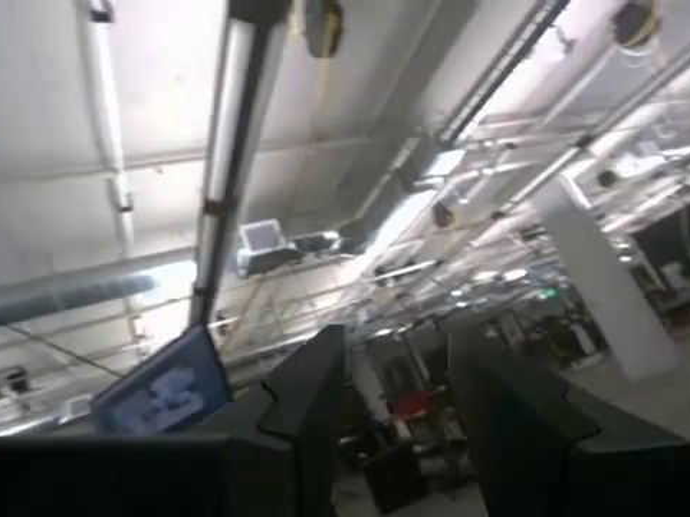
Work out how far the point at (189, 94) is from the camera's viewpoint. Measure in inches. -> 88.3
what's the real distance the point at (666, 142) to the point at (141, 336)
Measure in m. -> 4.678
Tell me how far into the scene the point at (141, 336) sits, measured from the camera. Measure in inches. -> 157.4
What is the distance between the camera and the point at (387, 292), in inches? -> 177.4
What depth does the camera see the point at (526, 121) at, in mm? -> 3270
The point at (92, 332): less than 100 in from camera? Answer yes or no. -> No
